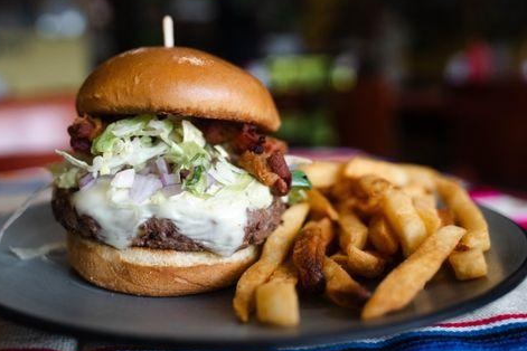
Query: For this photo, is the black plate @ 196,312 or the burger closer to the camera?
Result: The black plate
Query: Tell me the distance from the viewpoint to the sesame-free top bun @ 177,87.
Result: Around 37.3 cm
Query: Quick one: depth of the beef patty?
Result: Around 36.7 cm
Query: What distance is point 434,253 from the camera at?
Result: Around 32.8 cm
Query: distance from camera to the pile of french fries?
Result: Around 37.9 cm
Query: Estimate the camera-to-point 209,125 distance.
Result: Around 41.2 cm
